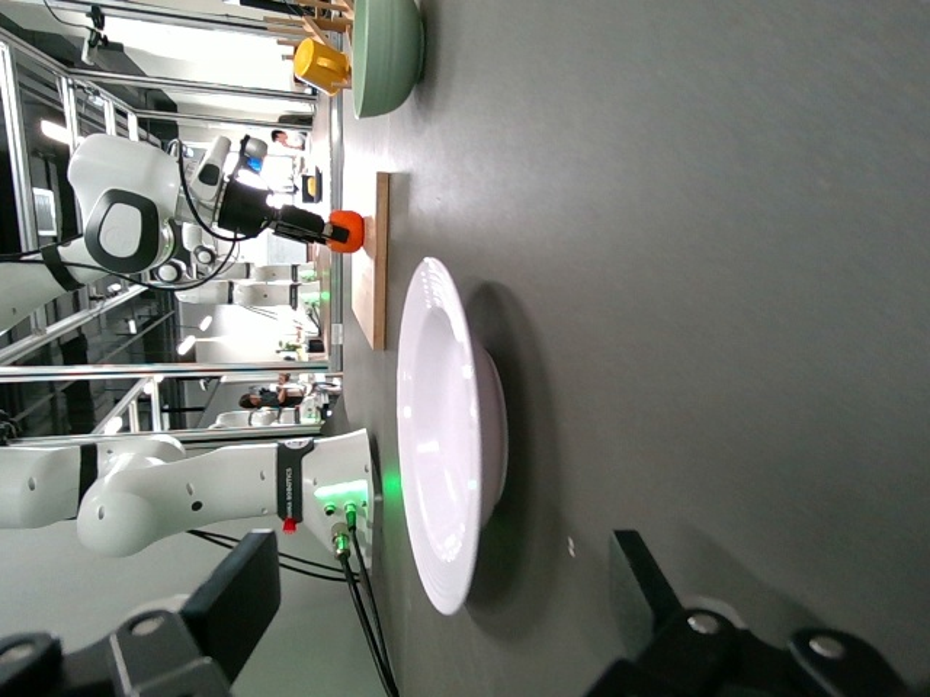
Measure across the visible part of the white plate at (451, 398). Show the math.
True span ≈ 18.0 cm
Edge pixels: (443, 267), (460, 606)
Span in the image = √((460 − 443)² + (606 − 267)²) = 339 px
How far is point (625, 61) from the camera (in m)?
0.201
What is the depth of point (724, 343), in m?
0.158
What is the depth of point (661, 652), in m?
0.094
